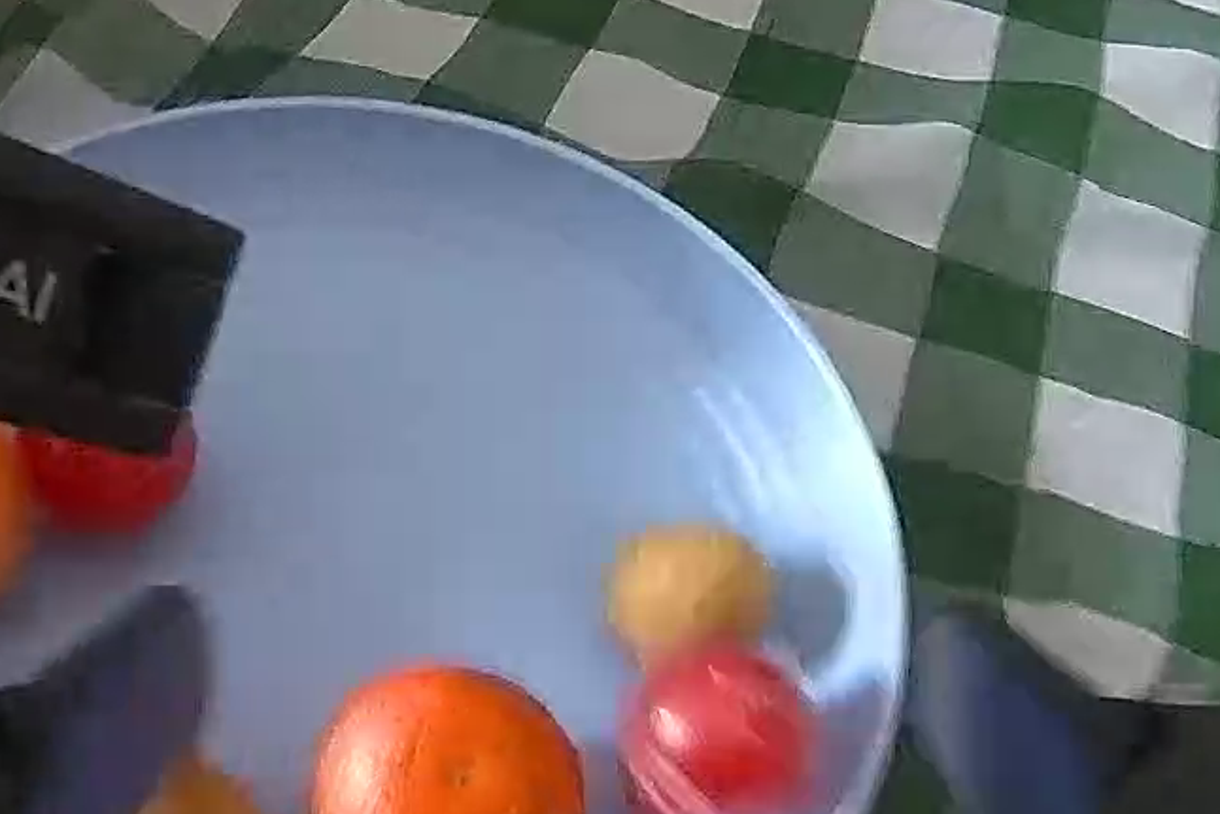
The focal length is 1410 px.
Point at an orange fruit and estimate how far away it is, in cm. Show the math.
Location: (444, 782)
Opposite edges: (312, 795), (584, 795)
Span in pixels = 584 - 312 = 272 px
Physical span: about 3.8 cm
Distance = focal length * physical span / span in pixels = 1410 * 3.8 / 272 = 19.7 cm
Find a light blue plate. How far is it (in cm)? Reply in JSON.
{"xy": [474, 363], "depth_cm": 25.4}
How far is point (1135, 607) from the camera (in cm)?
24.5
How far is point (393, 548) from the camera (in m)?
0.240
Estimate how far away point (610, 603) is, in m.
0.225
